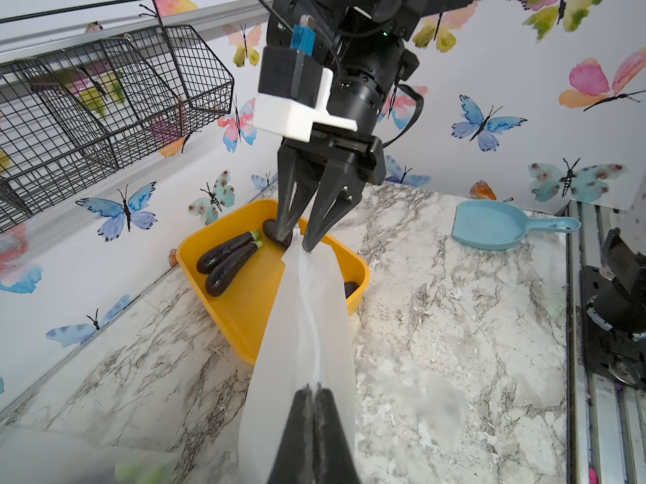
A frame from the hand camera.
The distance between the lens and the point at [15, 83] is 34.0 cm.
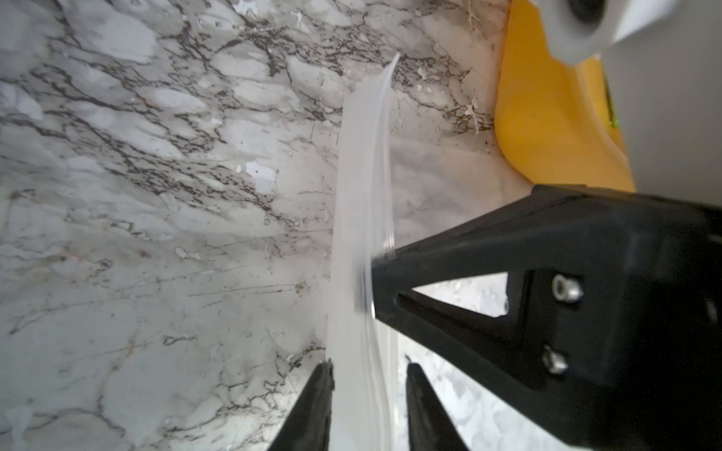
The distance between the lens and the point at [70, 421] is 9.4 cm.
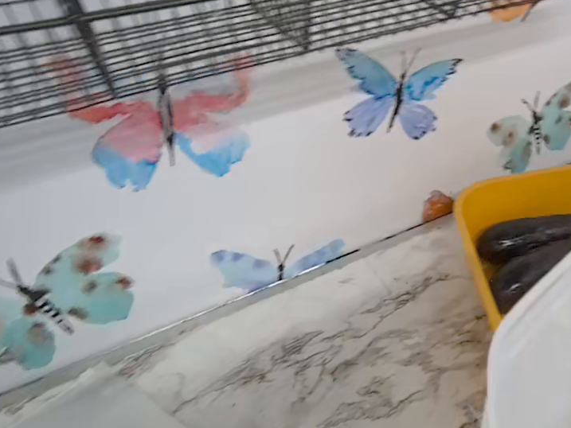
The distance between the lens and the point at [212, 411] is 49.9 cm.
